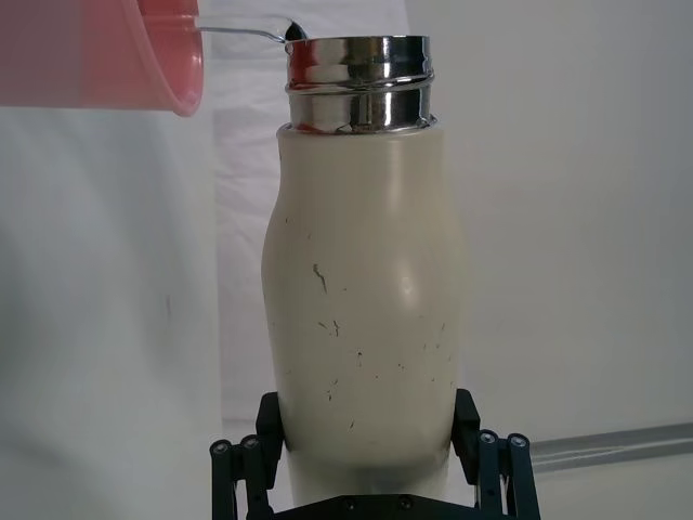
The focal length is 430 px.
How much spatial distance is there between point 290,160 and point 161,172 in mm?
260

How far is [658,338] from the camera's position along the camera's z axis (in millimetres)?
781

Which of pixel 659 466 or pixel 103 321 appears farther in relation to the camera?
pixel 659 466

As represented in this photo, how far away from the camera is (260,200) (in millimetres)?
591

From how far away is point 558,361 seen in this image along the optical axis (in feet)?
2.494

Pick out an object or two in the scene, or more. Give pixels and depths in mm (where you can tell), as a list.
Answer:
- water (244, 28)
- thermos (368, 304): 126 mm
- cup lid (120, 55): 92 mm

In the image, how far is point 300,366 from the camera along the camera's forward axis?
141 mm

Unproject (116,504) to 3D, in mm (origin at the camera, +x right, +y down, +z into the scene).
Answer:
(-121, 123, 219)

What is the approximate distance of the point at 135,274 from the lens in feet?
0.889

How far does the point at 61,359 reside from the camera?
0.604ft

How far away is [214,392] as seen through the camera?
1.433ft

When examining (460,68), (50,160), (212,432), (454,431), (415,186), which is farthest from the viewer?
(460,68)

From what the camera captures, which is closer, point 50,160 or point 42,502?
point 42,502

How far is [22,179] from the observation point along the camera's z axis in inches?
6.68

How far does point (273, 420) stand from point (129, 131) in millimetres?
225

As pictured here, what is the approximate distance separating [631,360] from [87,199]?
2.891ft

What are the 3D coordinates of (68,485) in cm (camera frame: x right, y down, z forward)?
(-12.1, 9.4, 18.2)
